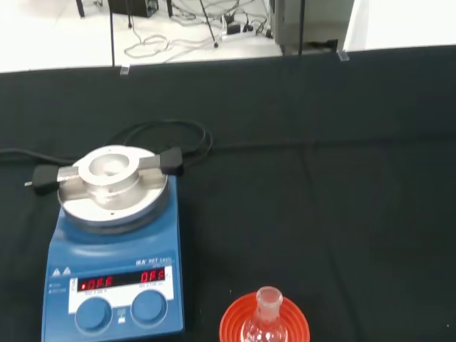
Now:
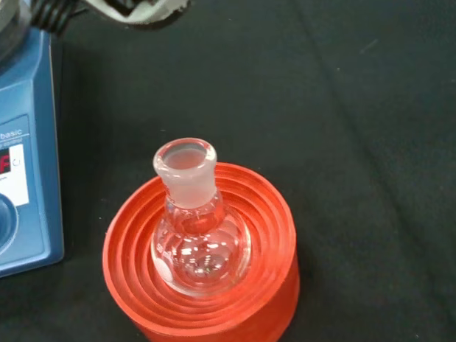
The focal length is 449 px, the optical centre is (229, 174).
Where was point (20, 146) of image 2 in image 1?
[170, 267]
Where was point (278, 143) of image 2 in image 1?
[299, 281]
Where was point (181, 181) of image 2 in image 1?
[266, 307]
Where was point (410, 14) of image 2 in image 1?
[378, 213]
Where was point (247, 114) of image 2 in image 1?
[282, 260]
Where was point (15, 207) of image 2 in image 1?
[166, 300]
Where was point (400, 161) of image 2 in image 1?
[362, 303]
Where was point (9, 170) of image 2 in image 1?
[164, 279]
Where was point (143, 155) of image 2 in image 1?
[227, 275]
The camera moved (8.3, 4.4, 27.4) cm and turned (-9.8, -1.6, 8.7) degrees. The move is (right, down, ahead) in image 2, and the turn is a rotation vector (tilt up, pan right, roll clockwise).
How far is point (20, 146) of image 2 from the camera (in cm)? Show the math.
In image 1: (170, 267)
Lens distortion: small
Without the rotation = (170, 267) rotated by (9.8, 1.6, -8.7) degrees = (192, 196)
Parallax in x = 192 − 20 = 172 px
Pixels from centre = 192 − 229 = -37 px
Depth = (focal length × move right − pixels from centre × move ahead) ÷ parallax = (449 × 8.3 − (-37) × 27.4) ÷ 172 = (3726.7 − (-1013.8)) ÷ 172 = 4740.5 ÷ 172 = 27.6 cm
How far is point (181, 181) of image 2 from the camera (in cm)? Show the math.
In image 1: (266, 307)
Lens distortion: small
Without the rotation = (266, 307) rotated by (9.8, 1.6, -8.7) degrees = (291, 220)
Parallax in x = 291 − 181 = 110 px
Pixels from centre = 291 − 229 = 62 px
Depth = (focal length × move right − pixels from centre × move ahead) ÷ parallax = (449 × 8.3 − 62 × 27.4) ÷ 110 = (3726.7 − 1698.8) ÷ 110 = 2027.9 ÷ 110 = 18.4 cm
